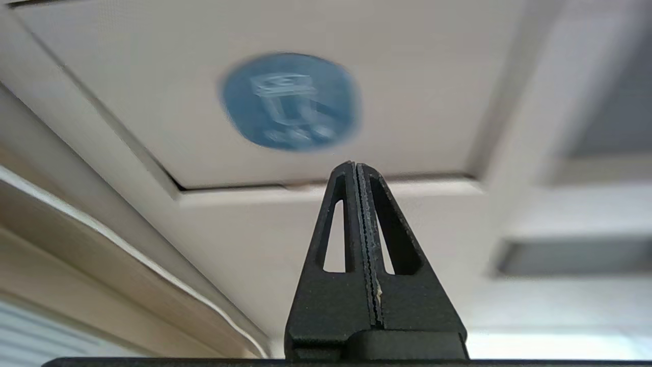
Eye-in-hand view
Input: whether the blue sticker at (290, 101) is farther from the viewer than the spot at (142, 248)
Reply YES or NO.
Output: NO.
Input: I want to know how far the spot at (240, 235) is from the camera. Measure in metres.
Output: About 0.39 m.
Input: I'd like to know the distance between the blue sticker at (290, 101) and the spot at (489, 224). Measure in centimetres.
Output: About 27 cm.
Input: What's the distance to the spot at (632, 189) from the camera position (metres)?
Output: About 0.42 m.
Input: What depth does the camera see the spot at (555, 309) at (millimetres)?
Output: About 713 mm.
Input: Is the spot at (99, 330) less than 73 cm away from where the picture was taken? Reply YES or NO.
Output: YES.
